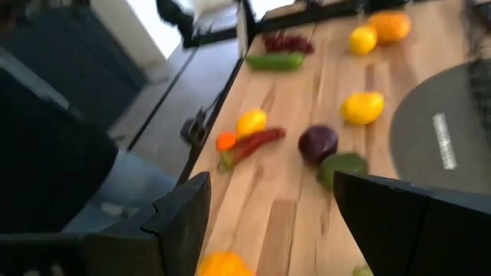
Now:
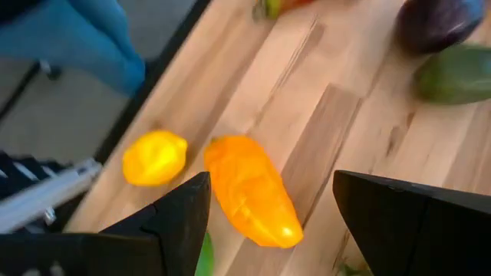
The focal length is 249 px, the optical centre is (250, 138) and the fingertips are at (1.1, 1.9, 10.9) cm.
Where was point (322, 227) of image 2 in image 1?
out of view
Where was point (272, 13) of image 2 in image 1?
[229, 166]
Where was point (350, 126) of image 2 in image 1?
[293, 222]
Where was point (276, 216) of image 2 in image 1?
out of view
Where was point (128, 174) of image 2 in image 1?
out of view
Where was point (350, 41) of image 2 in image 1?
[280, 169]
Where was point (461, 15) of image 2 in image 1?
[324, 141]
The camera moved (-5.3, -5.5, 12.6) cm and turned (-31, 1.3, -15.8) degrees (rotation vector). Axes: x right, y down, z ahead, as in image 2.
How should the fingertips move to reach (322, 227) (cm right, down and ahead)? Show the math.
Same point in image 1: out of view, so can't triangulate
Depth: about 22.9 cm
Right of the camera = (x - centre x) * depth / focal length = (322 - 250) * 22.9 / 249 = 6.6 cm
Down from the camera = (y - centre y) * depth / focal length = (227 - 138) * 22.9 / 249 = 8.2 cm
Offset = (right, down, depth) - fingertips = (6.6, 8.2, 22.9) - (1.1, 1.9, 10.9) = (5.5, 6.3, 12.0) cm
Is that point where the fingertips would close? no
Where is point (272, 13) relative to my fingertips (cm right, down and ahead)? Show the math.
Same point in image 1: (229, 166)
Lens distortion: small
Without the rotation = (229, 166) rotated by (31, -1.3, 15.8) degrees = (234, 17)
Shift in x = 234 - 272 = -38 px
Pixels from centre = 234 - 250 = -16 px
Depth = (focal length * move right - pixels from centre * move ahead) / shift = (249 * (-5.3) - (-16) * 12.6) / (-38) = (-1319.7 - (-201.6)) / (-38) = -1118.1 / (-38) = 29.4 cm
Right of the camera: about 2.7 cm
Down from the camera: about -14.9 cm
Offset = (right, down, depth) - fingertips = (2.7, -14.9, 29.4) - (1.1, 1.9, 10.9) = (1.6, -16.8, 18.5) cm
Is that point where the fingertips would close? no
